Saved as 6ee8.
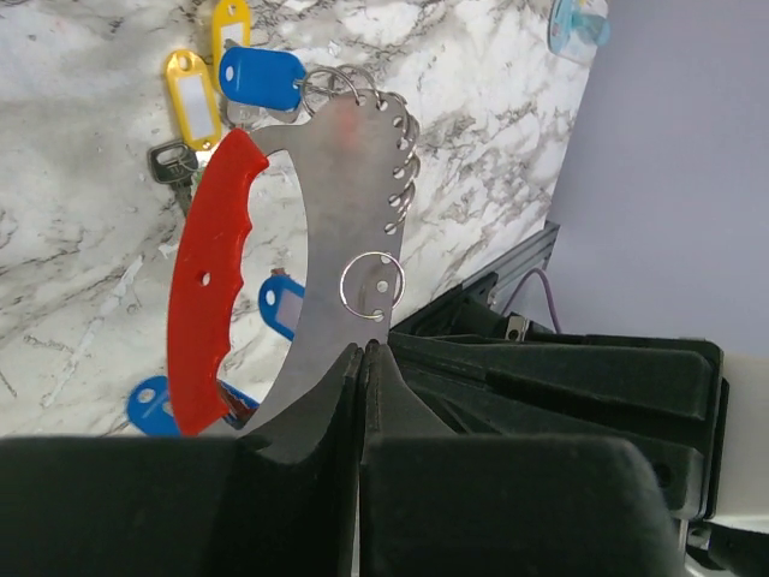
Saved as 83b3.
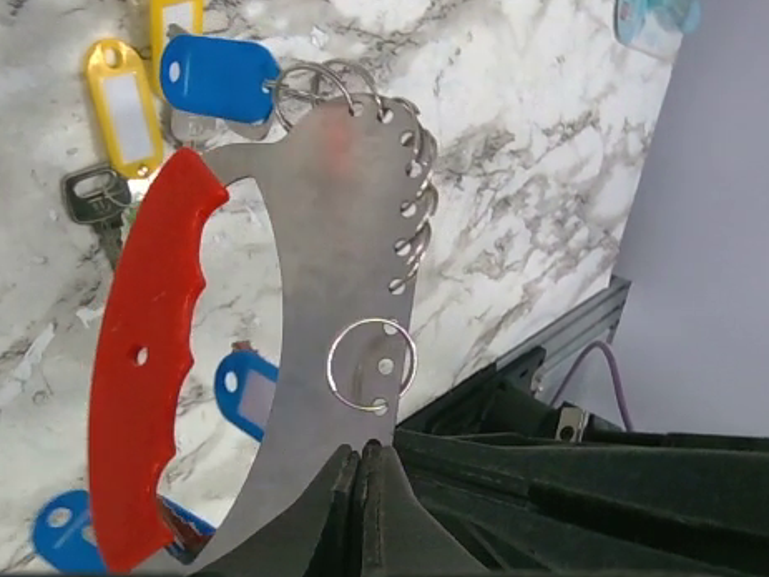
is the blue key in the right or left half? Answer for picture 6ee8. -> Left.
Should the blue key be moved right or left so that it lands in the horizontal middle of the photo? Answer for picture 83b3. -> Right.
